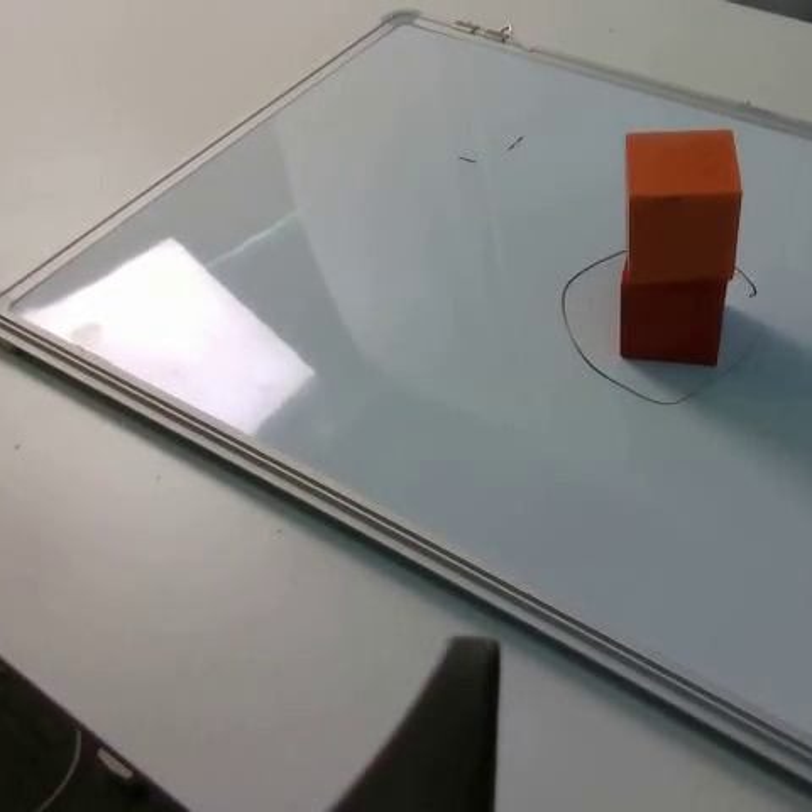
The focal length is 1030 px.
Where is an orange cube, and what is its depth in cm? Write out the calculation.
Location: (684, 181)
Endpoints: (684, 132), (684, 281)
Size in the image = 281 - 132 = 149 px
Actual size ~ 6.7 cm
Depth = focal length * actual size / size in the image = 1030 * 6.7 / 149 = 46.3 cm
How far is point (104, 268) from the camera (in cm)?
60.5
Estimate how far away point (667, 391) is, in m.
0.514
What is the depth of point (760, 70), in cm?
72.2
